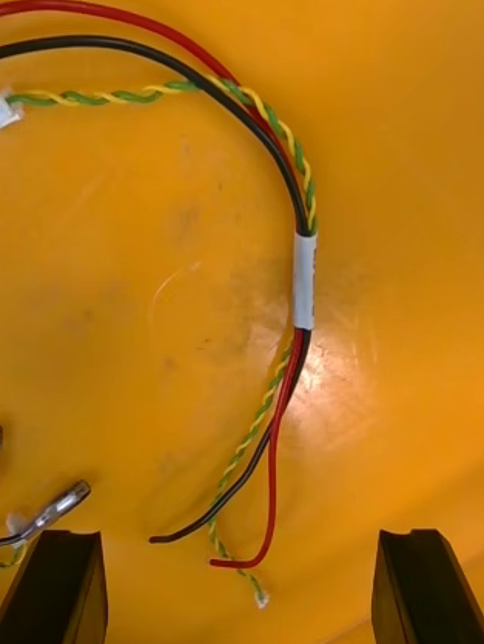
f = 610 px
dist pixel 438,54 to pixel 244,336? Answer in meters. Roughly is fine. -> 0.07
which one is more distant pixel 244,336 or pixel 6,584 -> pixel 6,584
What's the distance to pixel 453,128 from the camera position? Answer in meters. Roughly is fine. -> 0.12
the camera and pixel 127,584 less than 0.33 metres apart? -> Yes.
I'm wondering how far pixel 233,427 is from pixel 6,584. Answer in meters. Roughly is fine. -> 0.10
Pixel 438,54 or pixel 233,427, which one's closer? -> pixel 438,54
